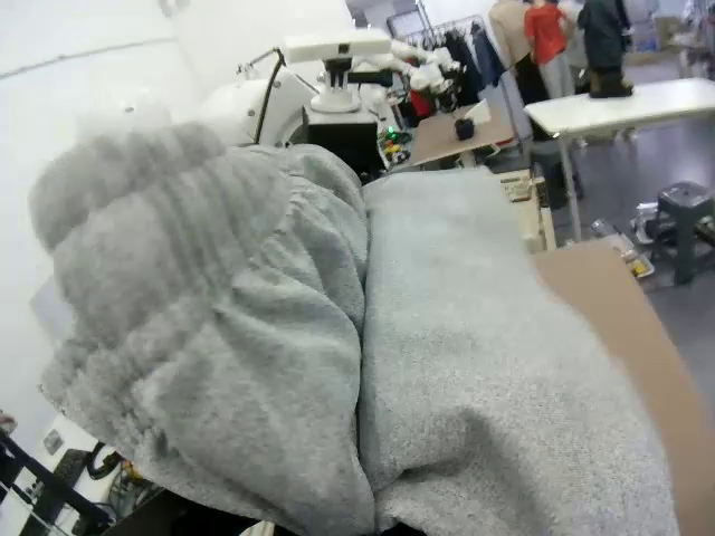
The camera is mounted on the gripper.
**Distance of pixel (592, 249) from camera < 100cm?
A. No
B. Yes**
B. Yes

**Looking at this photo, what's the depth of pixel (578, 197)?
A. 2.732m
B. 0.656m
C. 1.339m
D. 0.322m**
A. 2.732m

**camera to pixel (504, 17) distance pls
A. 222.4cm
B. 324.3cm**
B. 324.3cm

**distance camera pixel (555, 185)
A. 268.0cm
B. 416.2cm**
A. 268.0cm

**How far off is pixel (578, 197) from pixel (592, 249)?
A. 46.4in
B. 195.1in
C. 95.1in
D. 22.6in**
C. 95.1in

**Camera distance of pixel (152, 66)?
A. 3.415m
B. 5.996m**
A. 3.415m

